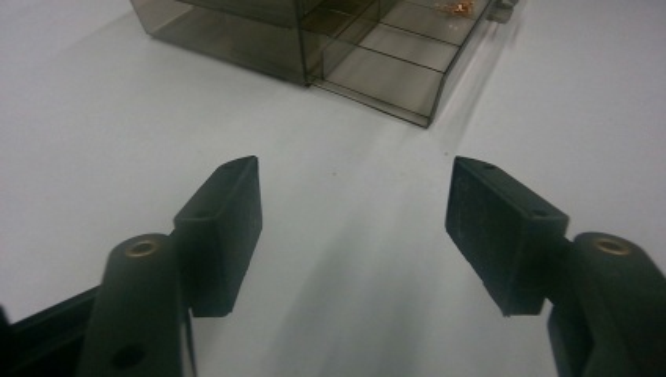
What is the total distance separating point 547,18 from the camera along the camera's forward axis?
0.772ft

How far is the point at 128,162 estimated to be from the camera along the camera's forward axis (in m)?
0.168

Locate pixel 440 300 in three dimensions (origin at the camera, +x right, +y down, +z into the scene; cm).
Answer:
(3.8, 4.0, 12.0)

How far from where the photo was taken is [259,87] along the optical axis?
200 mm

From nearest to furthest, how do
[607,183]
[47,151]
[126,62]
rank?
1. [607,183]
2. [47,151]
3. [126,62]

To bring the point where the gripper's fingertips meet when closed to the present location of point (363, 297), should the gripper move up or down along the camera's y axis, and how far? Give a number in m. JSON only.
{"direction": "down", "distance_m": 0.037}

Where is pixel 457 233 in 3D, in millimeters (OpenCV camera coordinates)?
(36, 13, 97)

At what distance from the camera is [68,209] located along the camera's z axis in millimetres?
152

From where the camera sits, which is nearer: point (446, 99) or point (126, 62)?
point (446, 99)

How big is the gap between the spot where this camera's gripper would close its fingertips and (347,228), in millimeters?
32

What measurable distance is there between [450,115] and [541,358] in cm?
11.7

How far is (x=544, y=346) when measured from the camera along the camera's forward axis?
11.0 centimetres

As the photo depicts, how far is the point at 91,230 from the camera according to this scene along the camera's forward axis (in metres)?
0.145

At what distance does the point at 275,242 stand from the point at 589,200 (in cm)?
13.3

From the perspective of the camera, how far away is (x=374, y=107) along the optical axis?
18.4 cm

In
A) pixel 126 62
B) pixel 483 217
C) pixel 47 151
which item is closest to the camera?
pixel 483 217

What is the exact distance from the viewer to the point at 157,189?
0.157m

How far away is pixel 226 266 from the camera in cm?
7.3

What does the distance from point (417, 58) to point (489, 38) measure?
54 mm

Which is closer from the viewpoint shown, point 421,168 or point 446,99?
point 421,168

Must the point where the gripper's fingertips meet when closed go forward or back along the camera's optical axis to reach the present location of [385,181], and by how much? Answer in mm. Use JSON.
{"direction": "forward", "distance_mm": 42}

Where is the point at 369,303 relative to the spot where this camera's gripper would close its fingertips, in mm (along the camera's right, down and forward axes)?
(3, 39, 9)

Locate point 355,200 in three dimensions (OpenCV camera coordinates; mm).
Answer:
(10, 5, 148)

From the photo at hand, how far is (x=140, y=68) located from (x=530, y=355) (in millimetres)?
254

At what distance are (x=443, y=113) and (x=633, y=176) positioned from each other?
8.8 centimetres

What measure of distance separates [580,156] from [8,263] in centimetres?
25.1

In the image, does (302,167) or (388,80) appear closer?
(302,167)
